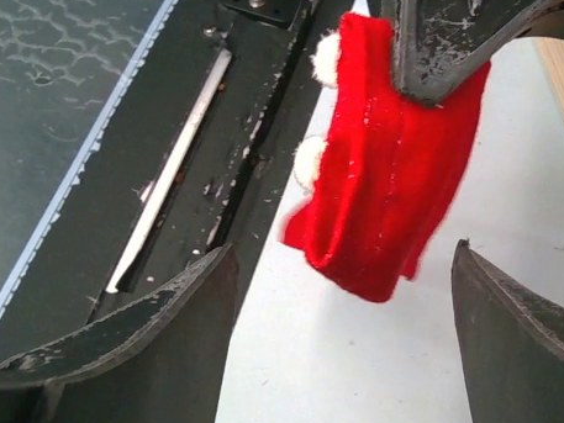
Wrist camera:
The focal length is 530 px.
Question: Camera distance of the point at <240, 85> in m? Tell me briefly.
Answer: 0.480 metres, roughly.

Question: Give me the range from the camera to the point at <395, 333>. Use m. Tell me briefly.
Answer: Approximately 0.402 metres.

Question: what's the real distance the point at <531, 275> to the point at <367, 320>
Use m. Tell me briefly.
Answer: 0.143 metres

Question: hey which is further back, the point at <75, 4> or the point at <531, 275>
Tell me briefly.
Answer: That would be the point at <75, 4>.

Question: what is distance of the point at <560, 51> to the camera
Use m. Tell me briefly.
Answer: The camera is 0.460 metres from the point at <560, 51>.

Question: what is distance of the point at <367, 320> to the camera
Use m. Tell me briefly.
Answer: 0.406 metres.

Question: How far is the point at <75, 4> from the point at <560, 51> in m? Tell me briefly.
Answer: About 0.449 metres, straight-line.

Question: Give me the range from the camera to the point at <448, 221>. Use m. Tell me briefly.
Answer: Depth: 0.434 metres.

